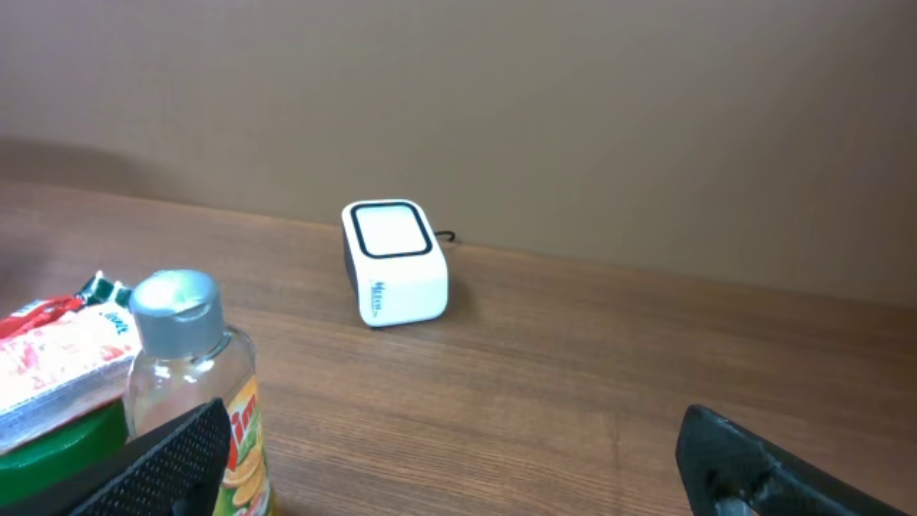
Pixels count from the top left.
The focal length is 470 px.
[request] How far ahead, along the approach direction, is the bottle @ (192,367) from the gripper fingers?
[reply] 3.0 inches
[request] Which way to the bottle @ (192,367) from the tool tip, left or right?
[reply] left
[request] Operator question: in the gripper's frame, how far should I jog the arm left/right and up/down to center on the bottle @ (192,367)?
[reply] 4.1 inches left, 1.8 inches down
